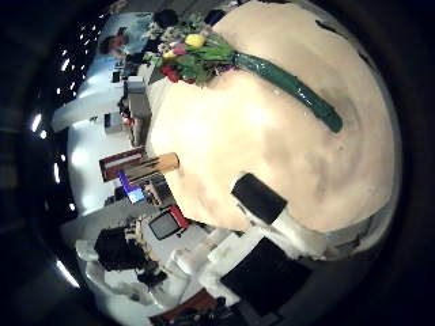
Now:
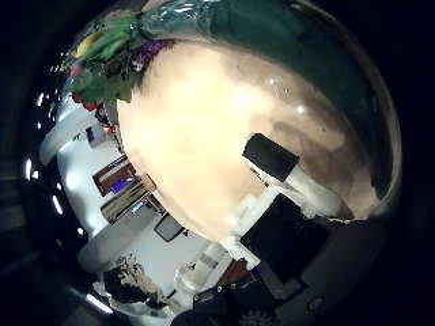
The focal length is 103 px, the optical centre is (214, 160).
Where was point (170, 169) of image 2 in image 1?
[212, 136]
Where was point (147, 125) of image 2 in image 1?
[205, 106]
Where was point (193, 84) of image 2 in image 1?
[247, 89]
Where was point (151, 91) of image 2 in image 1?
[216, 87]
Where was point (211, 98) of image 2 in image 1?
[254, 95]
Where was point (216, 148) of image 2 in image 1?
[252, 116]
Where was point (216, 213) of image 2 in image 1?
[240, 169]
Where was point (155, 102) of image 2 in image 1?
[220, 93]
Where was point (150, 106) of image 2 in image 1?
[214, 95]
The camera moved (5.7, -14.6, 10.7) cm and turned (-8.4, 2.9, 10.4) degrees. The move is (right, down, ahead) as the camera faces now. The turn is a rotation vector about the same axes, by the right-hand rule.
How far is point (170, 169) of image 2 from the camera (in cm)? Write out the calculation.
Same point in image 1: (212, 136)
Lens distortion: small
Corrected for the turn = (212, 136) rotated by (8.4, -2.9, -10.4) degrees = (201, 121)
Parallax in y = 121 - 169 = -48 px
Pixels from centre = 121 - 160 = -39 px
Depth = (focal length * move down - pixels from centre * move ahead) / parallax = (103 * (-14.6) - (-39) * 10.7) / (-48) = (-1503.8 - (-417.3)) / (-48) = -1086.5 / (-48) = 22.6 cm
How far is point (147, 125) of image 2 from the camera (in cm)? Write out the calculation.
Same point in image 1: (205, 106)
Lens distortion: too large to triangulate
Estimated depth: about 18.8 cm
